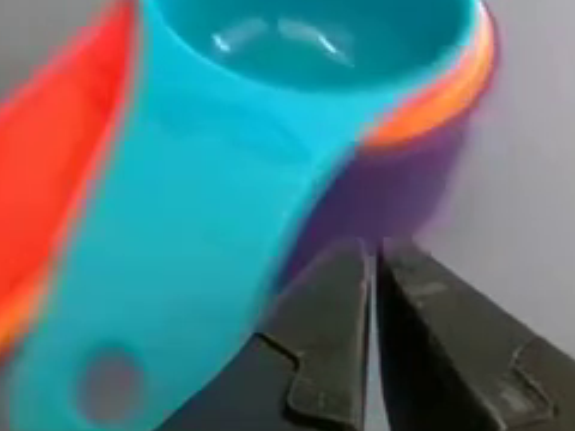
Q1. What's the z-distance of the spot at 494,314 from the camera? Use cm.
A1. I'd say 8 cm.

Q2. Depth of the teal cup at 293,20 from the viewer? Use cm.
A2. 19 cm, roughly.

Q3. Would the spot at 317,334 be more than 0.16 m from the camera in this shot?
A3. no

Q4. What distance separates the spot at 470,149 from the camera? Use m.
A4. Roughly 0.23 m.

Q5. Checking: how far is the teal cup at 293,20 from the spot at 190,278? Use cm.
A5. Roughly 8 cm.

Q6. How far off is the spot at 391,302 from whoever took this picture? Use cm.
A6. Approximately 9 cm.

